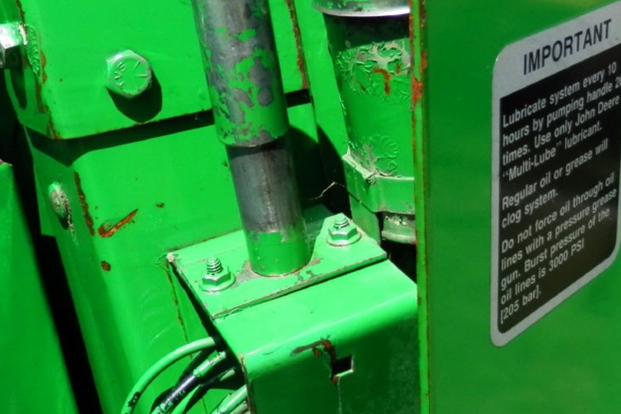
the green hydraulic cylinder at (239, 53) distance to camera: 59 cm
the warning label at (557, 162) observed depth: 57 cm
